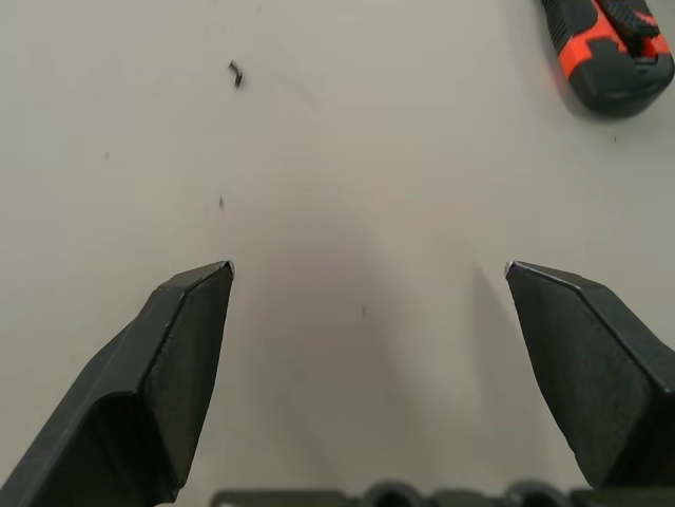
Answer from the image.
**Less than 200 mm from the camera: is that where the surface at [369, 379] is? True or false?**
true

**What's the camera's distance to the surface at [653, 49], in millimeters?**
Looks like 149 mm.

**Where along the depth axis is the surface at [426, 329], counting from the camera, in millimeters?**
Its depth is about 119 mm.

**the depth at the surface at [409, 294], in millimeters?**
Close to 123 mm.

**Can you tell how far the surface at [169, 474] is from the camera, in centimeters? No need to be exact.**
7 cm, roughly.

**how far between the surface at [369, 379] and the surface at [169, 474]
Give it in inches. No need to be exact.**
Estimated: 2 in.

